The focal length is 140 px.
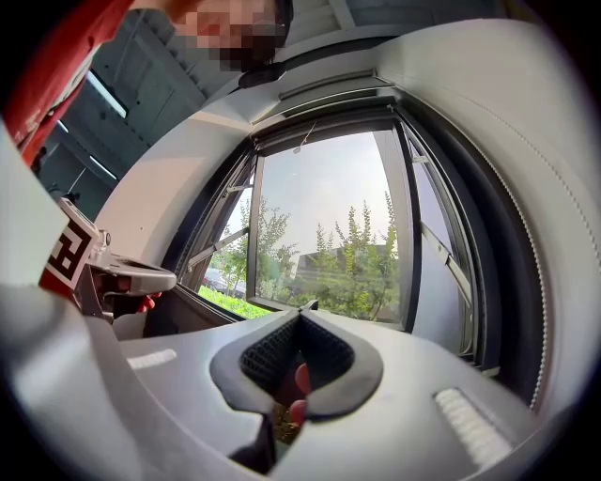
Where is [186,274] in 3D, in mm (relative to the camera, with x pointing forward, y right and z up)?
(400, -382, -111)

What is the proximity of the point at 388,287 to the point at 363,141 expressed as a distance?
0.581 meters

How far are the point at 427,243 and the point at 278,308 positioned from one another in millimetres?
583

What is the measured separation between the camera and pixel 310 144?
594 mm

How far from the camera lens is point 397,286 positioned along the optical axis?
422mm

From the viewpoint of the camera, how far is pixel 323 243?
54.9 centimetres

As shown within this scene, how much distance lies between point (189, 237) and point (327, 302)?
544 millimetres

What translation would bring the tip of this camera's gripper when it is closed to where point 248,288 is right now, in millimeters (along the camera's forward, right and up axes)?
(541, -241, -175)

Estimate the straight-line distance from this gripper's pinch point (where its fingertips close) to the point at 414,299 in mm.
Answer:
450

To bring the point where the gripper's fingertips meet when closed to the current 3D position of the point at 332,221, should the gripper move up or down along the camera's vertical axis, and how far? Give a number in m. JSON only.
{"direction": "up", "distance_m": 0.133}

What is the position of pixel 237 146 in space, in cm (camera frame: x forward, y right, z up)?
(58.0, -30.3, 46.3)

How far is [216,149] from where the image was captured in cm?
48.3

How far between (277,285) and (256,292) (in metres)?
0.134

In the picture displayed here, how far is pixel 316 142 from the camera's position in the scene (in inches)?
22.89

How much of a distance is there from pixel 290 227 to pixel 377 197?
366mm

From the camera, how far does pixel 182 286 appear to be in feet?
1.089

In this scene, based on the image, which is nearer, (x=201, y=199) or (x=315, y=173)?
(x=201, y=199)

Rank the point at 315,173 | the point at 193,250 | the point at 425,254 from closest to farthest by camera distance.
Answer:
the point at 425,254 → the point at 193,250 → the point at 315,173

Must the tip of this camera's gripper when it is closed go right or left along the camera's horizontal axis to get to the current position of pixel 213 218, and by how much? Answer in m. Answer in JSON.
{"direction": "left", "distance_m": 0.325}

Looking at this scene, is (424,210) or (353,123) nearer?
(424,210)

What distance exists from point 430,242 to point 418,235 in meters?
0.068

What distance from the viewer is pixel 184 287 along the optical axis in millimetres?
324

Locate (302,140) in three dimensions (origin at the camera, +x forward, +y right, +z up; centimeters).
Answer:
(58.5, 1.4, 47.6)

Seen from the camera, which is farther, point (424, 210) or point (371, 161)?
point (371, 161)

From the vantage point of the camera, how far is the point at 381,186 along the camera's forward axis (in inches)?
18.33

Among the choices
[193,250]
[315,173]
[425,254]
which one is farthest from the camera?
[315,173]

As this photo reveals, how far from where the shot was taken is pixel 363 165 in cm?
49.5
